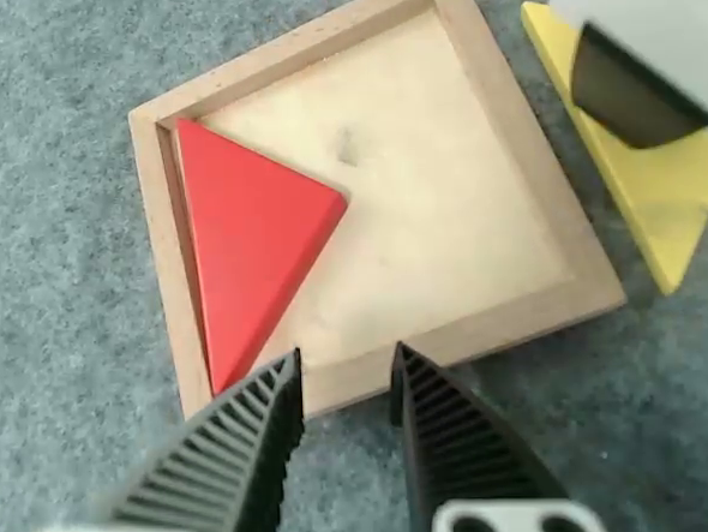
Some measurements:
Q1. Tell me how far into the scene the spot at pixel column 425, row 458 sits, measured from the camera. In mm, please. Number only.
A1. 85

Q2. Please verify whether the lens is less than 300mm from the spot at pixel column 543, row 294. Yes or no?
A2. yes

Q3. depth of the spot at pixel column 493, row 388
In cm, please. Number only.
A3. 13.2

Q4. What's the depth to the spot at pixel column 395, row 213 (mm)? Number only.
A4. 151

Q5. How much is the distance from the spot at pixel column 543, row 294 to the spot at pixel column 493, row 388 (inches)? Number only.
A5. 1.0

